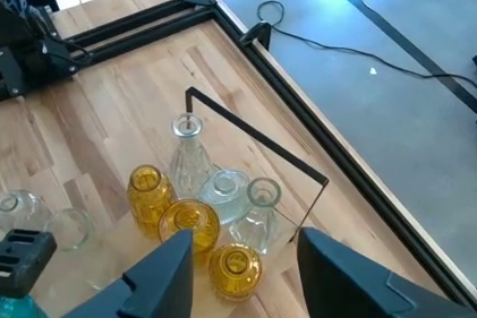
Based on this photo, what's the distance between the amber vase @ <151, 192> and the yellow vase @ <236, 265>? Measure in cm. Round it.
13 centimeters
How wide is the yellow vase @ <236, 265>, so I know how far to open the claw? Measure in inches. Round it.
2 inches
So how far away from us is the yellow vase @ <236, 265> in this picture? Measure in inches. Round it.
15 inches
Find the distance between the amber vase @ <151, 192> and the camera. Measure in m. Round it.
0.43 meters
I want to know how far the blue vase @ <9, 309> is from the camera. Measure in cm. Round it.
35 centimeters
